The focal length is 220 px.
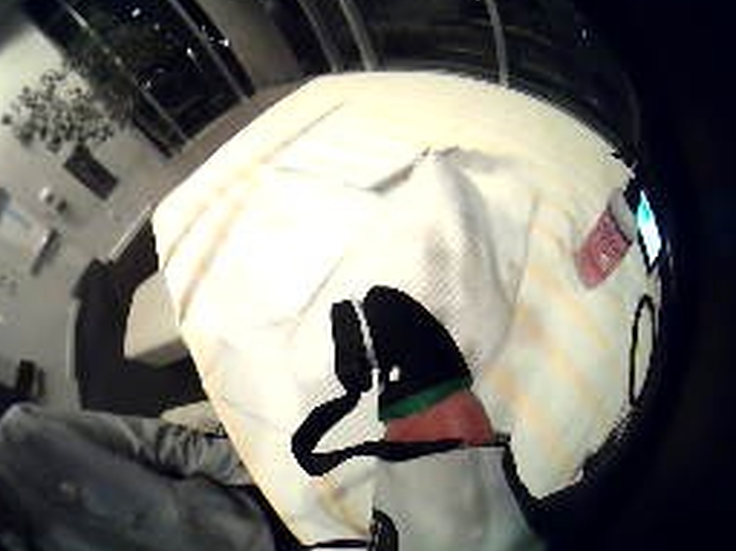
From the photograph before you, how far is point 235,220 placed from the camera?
1.191ft

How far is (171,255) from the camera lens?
0.365 meters

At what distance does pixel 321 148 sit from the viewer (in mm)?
430

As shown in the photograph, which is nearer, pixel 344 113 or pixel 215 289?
pixel 215 289

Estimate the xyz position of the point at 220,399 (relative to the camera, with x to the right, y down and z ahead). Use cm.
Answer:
(-17.4, 16.6, 22.0)

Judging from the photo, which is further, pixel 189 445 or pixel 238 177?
pixel 238 177

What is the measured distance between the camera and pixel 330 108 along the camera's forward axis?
0.541 m

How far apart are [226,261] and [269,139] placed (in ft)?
1.361

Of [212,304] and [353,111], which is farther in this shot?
[353,111]

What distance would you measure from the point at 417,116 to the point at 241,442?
25.49 inches

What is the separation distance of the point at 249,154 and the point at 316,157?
0.249 meters

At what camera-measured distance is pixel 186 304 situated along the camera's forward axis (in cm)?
29.5

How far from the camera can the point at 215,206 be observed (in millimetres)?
409

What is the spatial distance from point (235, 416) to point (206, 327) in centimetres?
14.3

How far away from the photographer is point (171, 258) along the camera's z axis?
0.361 meters

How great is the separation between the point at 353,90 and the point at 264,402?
81.9 cm

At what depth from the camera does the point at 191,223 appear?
15.88 inches

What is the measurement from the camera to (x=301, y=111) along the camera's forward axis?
0.578 meters

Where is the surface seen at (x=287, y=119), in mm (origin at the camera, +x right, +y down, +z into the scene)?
(-219, -492, 570)

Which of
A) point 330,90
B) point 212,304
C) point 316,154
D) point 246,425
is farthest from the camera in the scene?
point 330,90

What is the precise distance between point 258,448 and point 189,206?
0.588 meters

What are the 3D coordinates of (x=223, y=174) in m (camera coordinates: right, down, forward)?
(-0.372, -0.281, 0.479)

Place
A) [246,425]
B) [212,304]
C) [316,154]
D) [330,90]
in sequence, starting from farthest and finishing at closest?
[330,90] → [316,154] → [212,304] → [246,425]
